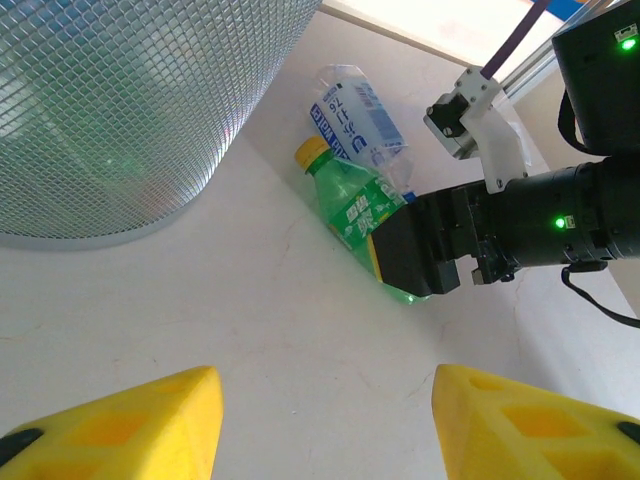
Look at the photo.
Is the green bottle beyond a 9 cm straight-line reach from the fingertips of the gripper?
a. No
b. Yes
Answer:
b
Does the yellow ribbed cap at [314, 147] fall inside a 2.1 cm band around the gripper's pointing axis? (Note: this means at most that distance away.)
a. No
b. Yes
Answer:
b
Is advancing the gripper 10 cm too little to take its fingertips up to the yellow ribbed cap at [314, 147]?
a. Yes
b. No
Answer:
a
